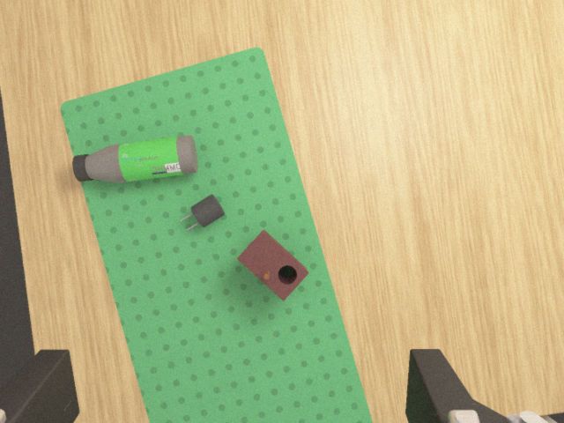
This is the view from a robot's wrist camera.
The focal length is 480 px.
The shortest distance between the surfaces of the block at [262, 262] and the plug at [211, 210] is 45 millimeters.
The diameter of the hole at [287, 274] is 20 millimeters.
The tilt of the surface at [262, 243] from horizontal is 0 deg.
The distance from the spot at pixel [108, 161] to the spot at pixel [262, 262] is 200 millimeters.
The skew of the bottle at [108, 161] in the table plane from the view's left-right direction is 7 deg.
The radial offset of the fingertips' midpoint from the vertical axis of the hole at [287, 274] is 23 millimeters.
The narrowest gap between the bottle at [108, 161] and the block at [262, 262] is 100 millimeters.
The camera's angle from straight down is 1 deg.
